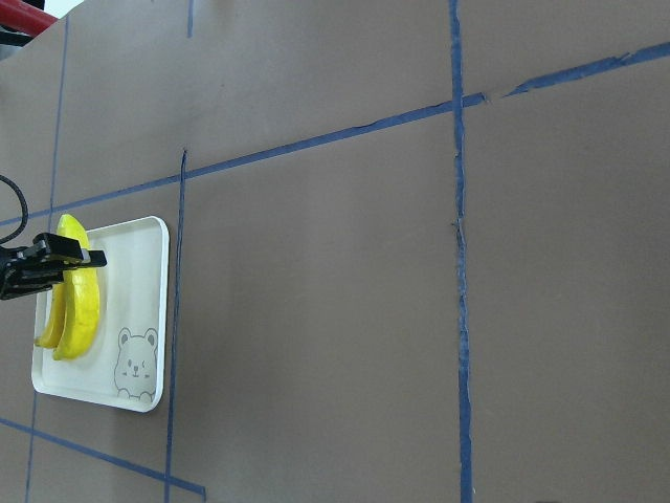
the depth at the surface at (309,94)?
[A] 119 centimeters
[B] 54 centimeters
[C] 262 centimeters
[B]
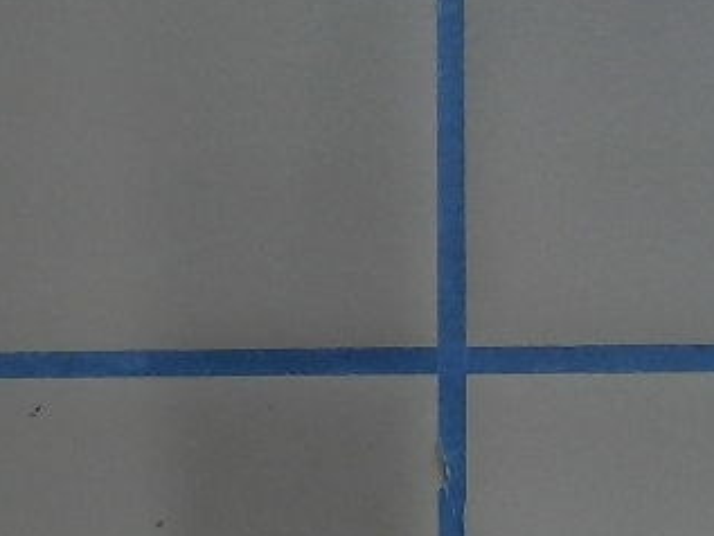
the depth at the surface at (95,91)?
[A] 70 centimeters
[B] 41 centimeters
[B]
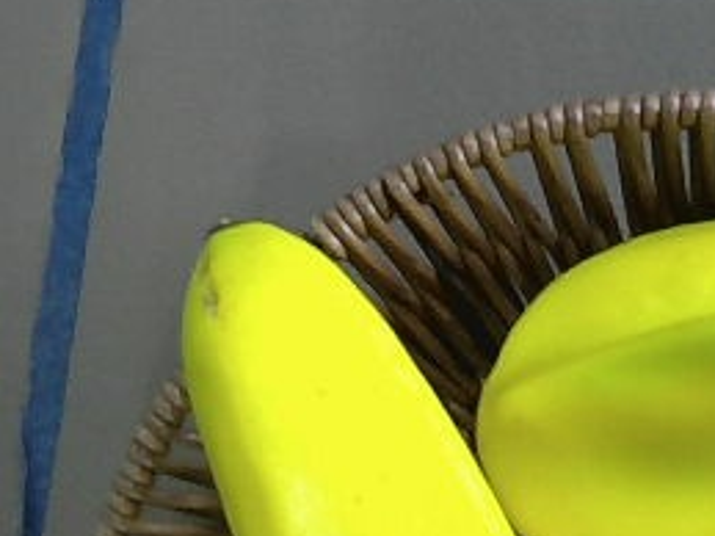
the depth at the surface at (459,332)?
[A] 18 centimeters
[B] 26 centimeters
[C] 12 centimeters
[B]
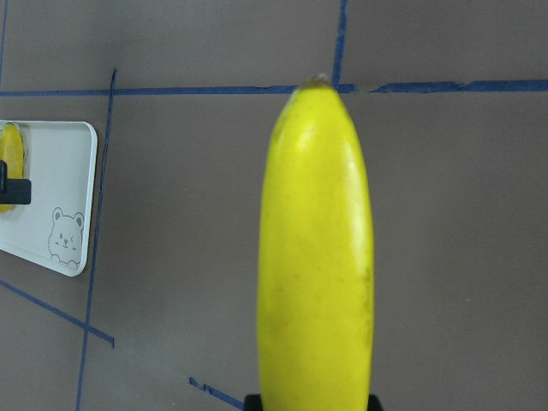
the depth at the surface at (143,372)?
[A] 271 centimeters
[B] 60 centimeters
[C] 99 centimeters
[D] 164 centimeters
[B]
